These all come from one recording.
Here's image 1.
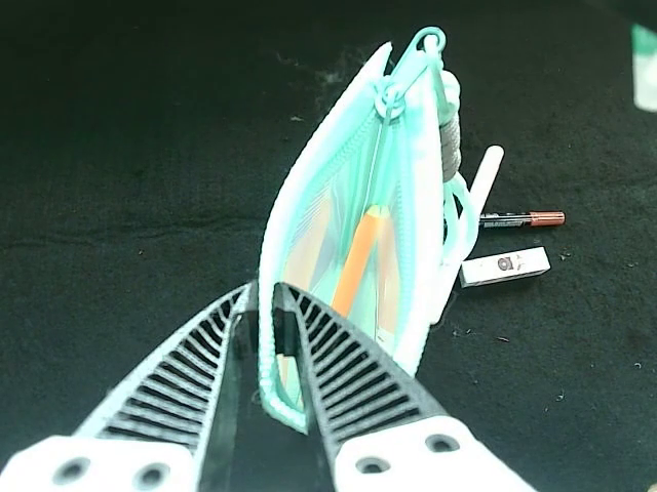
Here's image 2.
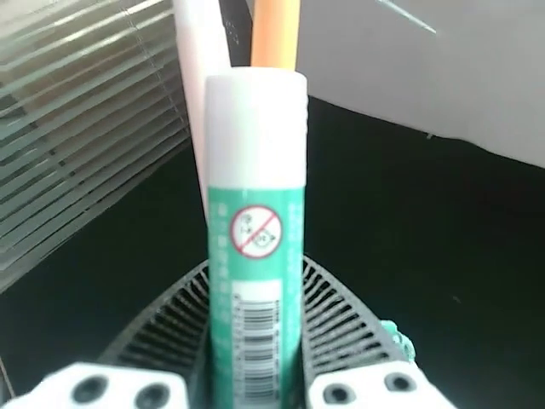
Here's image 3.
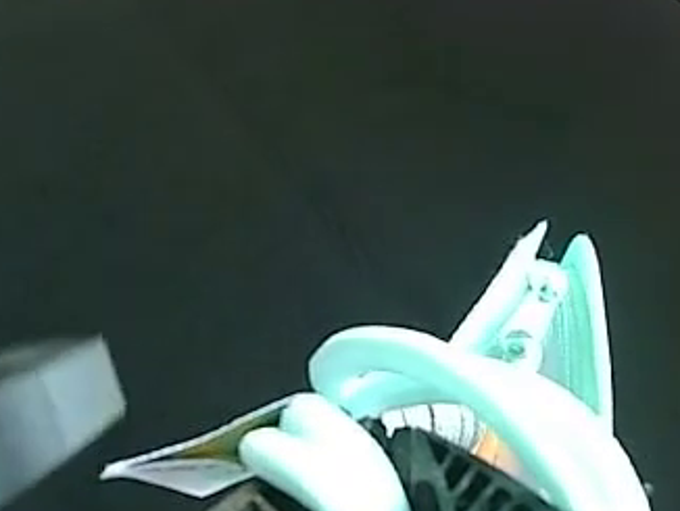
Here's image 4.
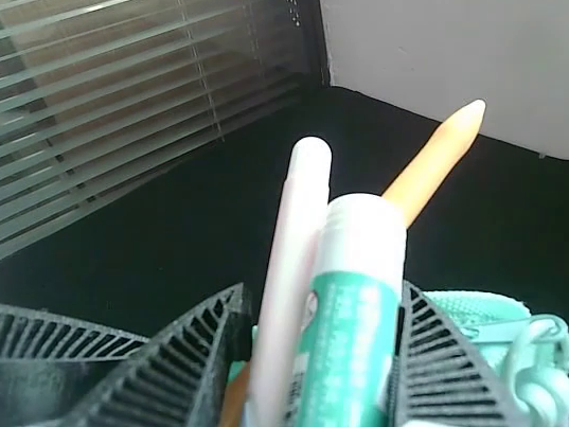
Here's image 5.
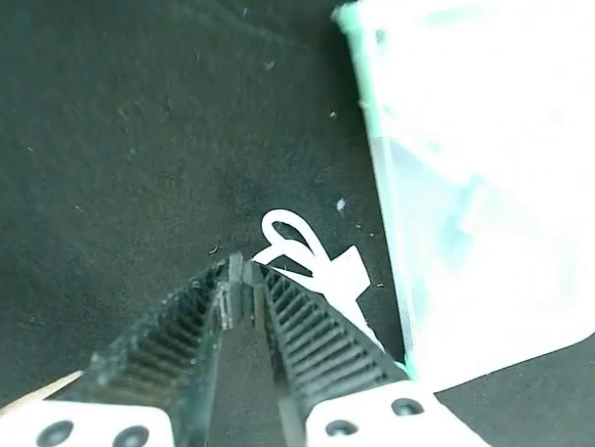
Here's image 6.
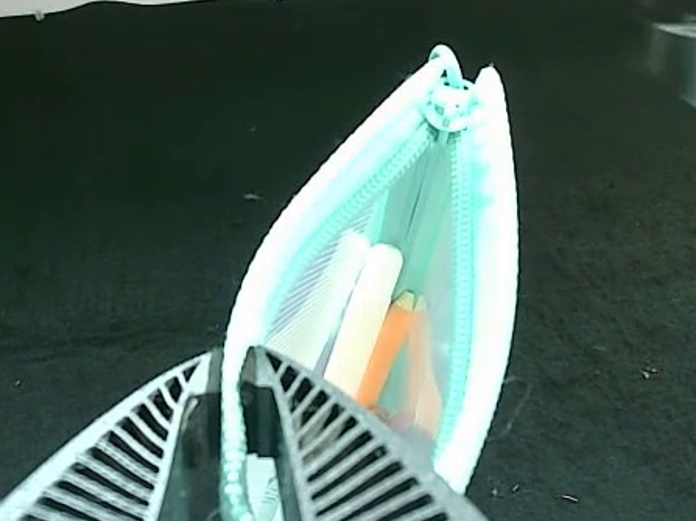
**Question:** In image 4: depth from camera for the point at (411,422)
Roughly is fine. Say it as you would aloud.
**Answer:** eight centimetres

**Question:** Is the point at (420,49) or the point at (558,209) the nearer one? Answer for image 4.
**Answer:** the point at (558,209)

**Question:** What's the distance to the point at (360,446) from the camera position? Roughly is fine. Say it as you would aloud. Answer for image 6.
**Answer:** ten centimetres

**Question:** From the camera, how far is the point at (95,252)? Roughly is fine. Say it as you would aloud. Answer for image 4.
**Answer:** fifty-eight centimetres

